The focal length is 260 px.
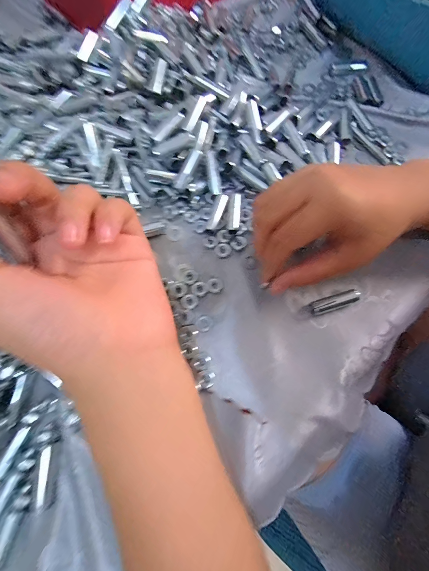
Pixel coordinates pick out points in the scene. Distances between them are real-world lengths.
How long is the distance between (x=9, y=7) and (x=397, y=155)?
523mm

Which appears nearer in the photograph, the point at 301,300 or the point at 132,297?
the point at 132,297

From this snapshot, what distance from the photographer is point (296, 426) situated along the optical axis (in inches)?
7.83

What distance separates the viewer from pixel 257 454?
0.633 feet

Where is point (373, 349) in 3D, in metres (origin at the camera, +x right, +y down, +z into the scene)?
(0.131, 0.053, 0.216)

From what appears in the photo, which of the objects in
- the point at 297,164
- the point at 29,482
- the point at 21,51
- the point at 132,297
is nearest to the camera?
the point at 132,297

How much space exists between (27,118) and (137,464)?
1.069 feet

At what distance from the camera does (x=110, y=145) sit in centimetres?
25.1

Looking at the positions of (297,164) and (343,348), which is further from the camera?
(297,164)

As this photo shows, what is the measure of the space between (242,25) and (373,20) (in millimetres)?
150

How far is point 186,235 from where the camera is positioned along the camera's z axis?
249 mm

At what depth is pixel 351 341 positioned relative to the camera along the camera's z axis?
0.216 metres

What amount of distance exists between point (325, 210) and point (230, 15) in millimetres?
349

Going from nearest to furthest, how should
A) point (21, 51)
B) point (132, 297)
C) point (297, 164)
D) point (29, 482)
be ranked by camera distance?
point (132, 297) < point (29, 482) < point (297, 164) < point (21, 51)

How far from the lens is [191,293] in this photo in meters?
0.230

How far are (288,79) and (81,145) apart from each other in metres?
0.245

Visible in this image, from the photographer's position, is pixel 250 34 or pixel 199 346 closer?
pixel 199 346

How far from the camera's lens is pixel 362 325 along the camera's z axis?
22.0cm

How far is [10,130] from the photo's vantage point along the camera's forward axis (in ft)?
0.848

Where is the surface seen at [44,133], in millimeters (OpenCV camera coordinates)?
(-163, -146, 251)

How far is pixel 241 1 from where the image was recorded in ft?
1.122

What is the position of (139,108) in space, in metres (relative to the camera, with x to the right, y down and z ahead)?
(-0.075, -0.178, 0.262)

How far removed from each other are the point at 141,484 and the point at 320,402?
0.459 ft
